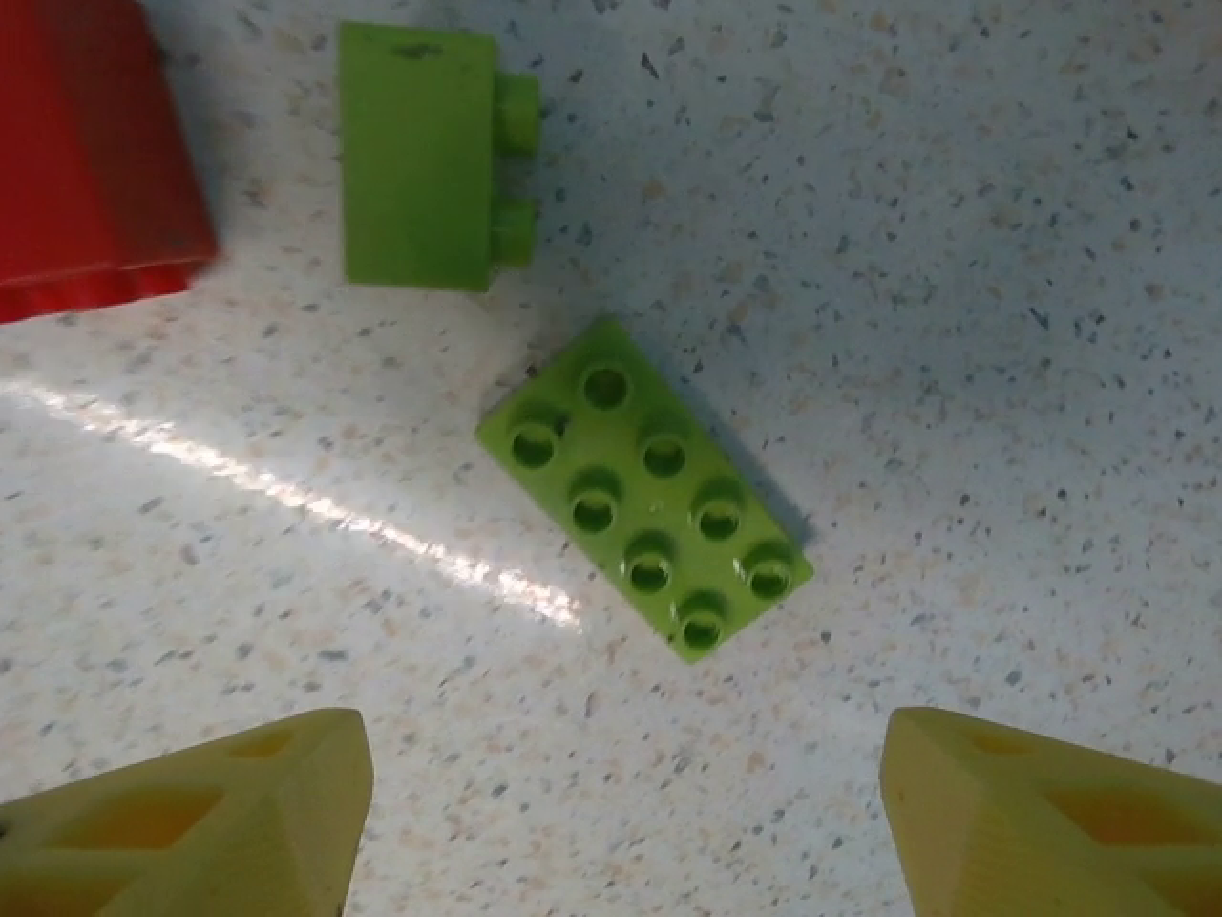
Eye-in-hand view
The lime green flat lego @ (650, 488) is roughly 3.1 centimeters across.
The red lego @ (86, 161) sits 9.4 centimeters from the camera.
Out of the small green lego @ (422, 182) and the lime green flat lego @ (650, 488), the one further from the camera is the lime green flat lego.
